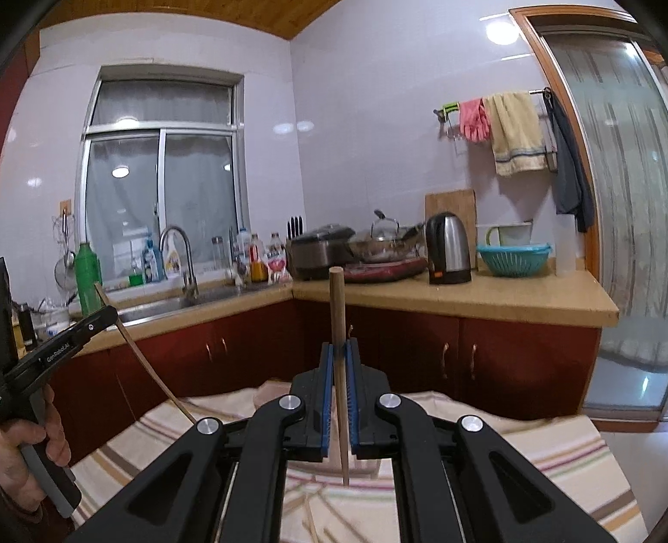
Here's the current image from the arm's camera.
[INFO] the point at x=453, y=356 z-depth: 0.615 meters
[INFO] farther from viewpoint the point at x=509, y=160 vs the point at x=146, y=205: the point at x=146, y=205
[INFO] further back: the point at x=348, y=170 or the point at x=490, y=375: the point at x=348, y=170
